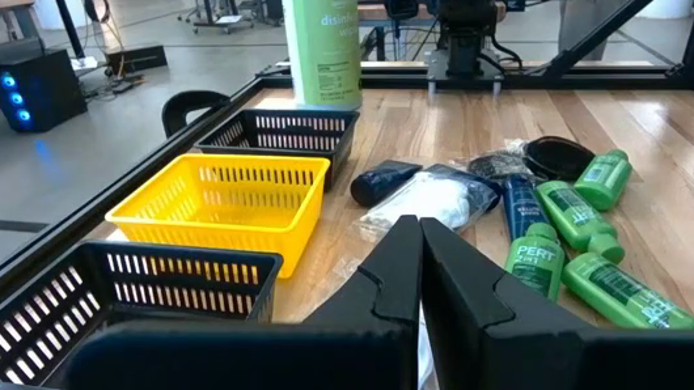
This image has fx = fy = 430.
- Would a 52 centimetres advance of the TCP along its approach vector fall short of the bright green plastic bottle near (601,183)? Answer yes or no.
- No
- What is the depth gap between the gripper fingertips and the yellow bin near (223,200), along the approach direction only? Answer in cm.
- 29 centimetres
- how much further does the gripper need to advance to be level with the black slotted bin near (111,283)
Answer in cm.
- 16 centimetres
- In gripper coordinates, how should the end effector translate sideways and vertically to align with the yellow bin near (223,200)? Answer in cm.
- Left: 17 centimetres / down: 12 centimetres
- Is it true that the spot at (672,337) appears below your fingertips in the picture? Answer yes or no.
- Yes
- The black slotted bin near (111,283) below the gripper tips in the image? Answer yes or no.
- Yes
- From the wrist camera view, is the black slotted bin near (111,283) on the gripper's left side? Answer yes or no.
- Yes
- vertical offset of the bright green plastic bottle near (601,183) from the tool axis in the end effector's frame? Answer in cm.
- Down: 9 centimetres
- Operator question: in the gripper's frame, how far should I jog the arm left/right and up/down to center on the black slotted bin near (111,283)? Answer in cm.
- Left: 21 centimetres / down: 13 centimetres
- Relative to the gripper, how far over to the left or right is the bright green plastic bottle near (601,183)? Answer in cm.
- Right: 20 centimetres
